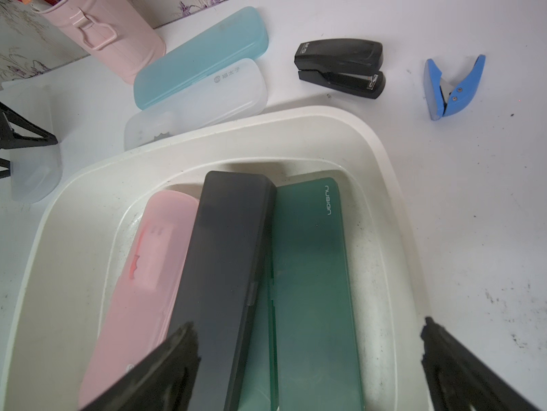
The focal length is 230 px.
**Horizontally in the camera view, the space between the black stapler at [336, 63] and the blue clip lies on which side of the blue clip, right or left?**
Left.

**If the camera image were accidentally flipped horizontally once, which side of the gripper would the blue clip be on, right or left?**
Left.

